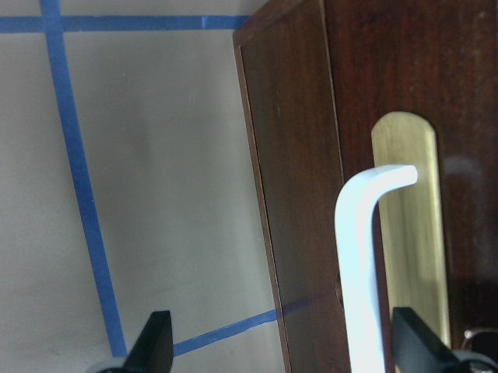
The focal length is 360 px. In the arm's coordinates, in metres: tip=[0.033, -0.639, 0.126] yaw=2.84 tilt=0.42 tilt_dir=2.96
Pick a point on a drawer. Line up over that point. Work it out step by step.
Drawer: at (299, 195)
Spot straight below the gripper: (200, 254)
Offset right in the picture ≈ 0.047 m
Offset up in the picture ≈ 0.047 m
Picture right, in the arm's axes = (cos(yaw), sin(yaw)) = (cos(2.84), sin(2.84)) = (-0.955, 0.297)
Picture up, in the arm's axes = (-sin(yaw), cos(yaw)) = (-0.297, -0.955)
Move = offset right × picture right + offset up × picture up = 0.047 × (-0.955, 0.297) + 0.047 × (-0.297, -0.955) = (-0.059, -0.031) m
Target = tip + move = (0.033, -0.639) + (-0.059, -0.031) = (-0.026, -0.670) m
Distance to move = √((-0.059)² + (-0.031)²) = 0.067 m
Lined up before the move (within 0.02 m)? 0.067 ≥ 0.02, so no
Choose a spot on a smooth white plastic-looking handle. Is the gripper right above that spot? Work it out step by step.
Smooth white plastic-looking handle: at (359, 265)
Spot straight below the gripper: (200, 254)
Offset right in the picture ≈ 0.016 m
Offset up in the picture ≈ 0.029 m, after correcting for the viewing angle (in raw pixels, the point is below the landing spot)
Picture right, in the arm's axes = (cos(yaw), sin(yaw)) = (cos(2.84), sin(2.84)) = (-0.955, 0.297)
Picture up, in the arm's axes = (-sin(yaw), cos(yaw)) = (-0.297, -0.955)
Move = offset right × picture right + offset up × picture up = 0.016 × (-0.955, 0.297) + 0.029 × (-0.297, -0.955) = (-0.024, -0.023) m
Target = tip + move = (0.033, -0.639) + (-0.024, -0.023) = (0.009, -0.662) m
Distance to move = √((-0.024)² + (-0.023)²) = 0.033 m
Lined up (within 0.02 m)? 0.033 ≥ 0.02, so no
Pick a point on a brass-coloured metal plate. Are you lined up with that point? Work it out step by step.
Brass-coloured metal plate: at (412, 257)
Spot straight below the gripper: (200, 254)
Offset right in the picture ≈ 0.045 m
Offset up in the picture ≈ 0.029 m
Picture right, in the arm's axes = (cos(yaw), sin(yaw)) = (cos(2.84), sin(2.84)) = (-0.955, 0.297)
Picture up, in the arm's axes = (-sin(yaw), cos(yaw)) = (-0.297, -0.955)
Move = offset right × picture right + offset up × picture up = 0.045 × (-0.955, 0.297) + 0.029 × (-0.297, -0.955) = (-0.052, -0.014) m
Target = tip + move = (0.033, -0.639) + (-0.052, -0.014) = (-0.019, -0.653) m
Distance to move = √((-0.052)² + (-0.014)²) = 0.054 m
Lined up (within 0.02 m)? 0.054 ≥ 0.02, so no
